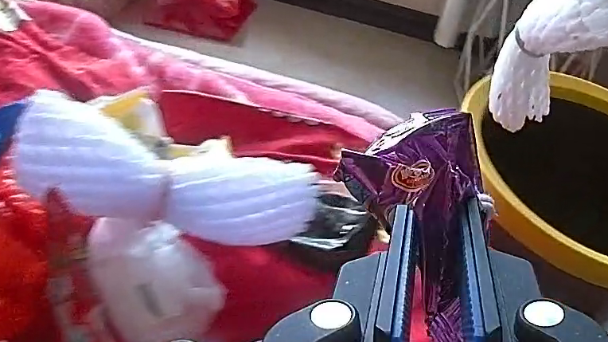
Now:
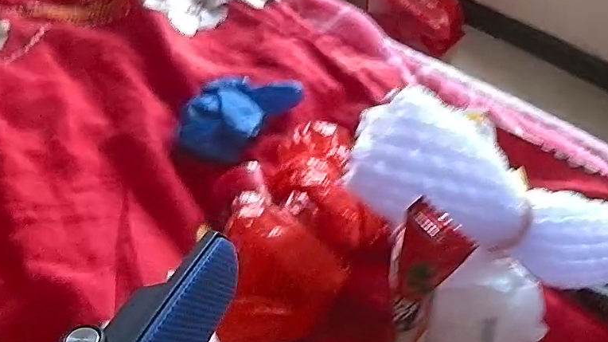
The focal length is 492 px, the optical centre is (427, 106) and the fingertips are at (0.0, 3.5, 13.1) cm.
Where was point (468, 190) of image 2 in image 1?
[98, 171]
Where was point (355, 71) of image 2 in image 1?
[80, 75]
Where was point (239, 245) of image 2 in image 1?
out of view
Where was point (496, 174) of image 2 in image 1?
[124, 152]
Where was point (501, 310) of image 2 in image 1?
[150, 275]
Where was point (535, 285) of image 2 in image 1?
[173, 246]
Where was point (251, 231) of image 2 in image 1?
out of view
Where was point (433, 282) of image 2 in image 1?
[75, 258]
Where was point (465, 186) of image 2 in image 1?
[94, 168]
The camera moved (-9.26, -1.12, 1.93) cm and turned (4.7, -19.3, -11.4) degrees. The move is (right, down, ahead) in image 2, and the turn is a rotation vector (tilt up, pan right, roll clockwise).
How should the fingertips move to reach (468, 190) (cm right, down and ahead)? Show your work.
Match in image 1: (98, 171)
Lens distortion: too large to triangulate
Depth by eye: about 17.9 cm
Right of the camera = (x - centre x) * depth / focal length = (468 - 427) * 17.9 / 492 = 1.5 cm
Down from the camera = (y - centre y) * depth / focal length = (190 - 106) * 17.9 / 492 = 3.1 cm
Offset = (right, down, depth) - fingertips = (1.5, 3.1, 17.9) - (0.0, 3.5, 13.1) = (1.5, -0.4, 4.8) cm
Would the fingertips close on that exact spot? no
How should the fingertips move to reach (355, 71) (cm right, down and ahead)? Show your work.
Match in image 1: (80, 75)
Lens distortion: too large to triangulate
Depth by eye: about 37.1 cm
Right of the camera = (x - centre x) * depth / focal length = (355 - 427) * 37.1 / 492 = -5.4 cm
Down from the camera = (y - centre y) * depth / focal length = (71 - 106) * 37.1 / 492 = -2.6 cm
Offset = (right, down, depth) - fingertips = (-5.4, -2.6, 37.1) - (0.0, 3.5, 13.1) = (-5.4, -6.1, 24.0) cm
Would the fingertips close on that exact spot? no
